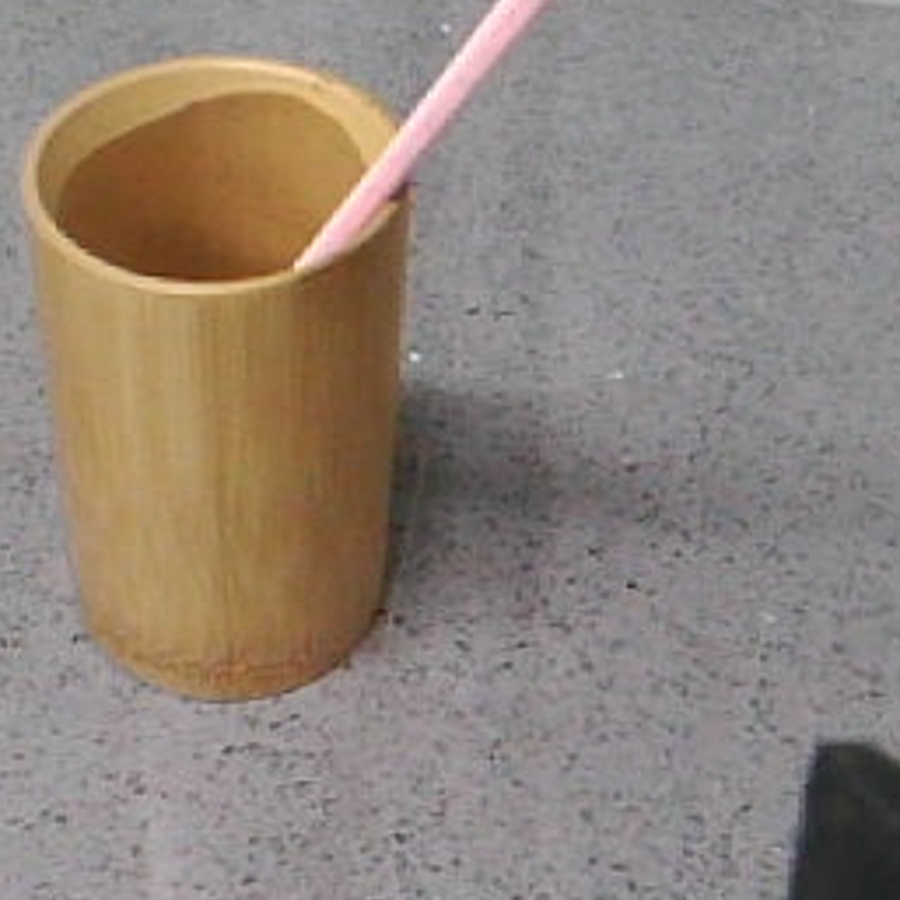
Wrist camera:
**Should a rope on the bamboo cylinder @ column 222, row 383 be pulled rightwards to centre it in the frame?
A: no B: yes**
B

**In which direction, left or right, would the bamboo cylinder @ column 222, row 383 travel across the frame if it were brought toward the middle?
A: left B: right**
B

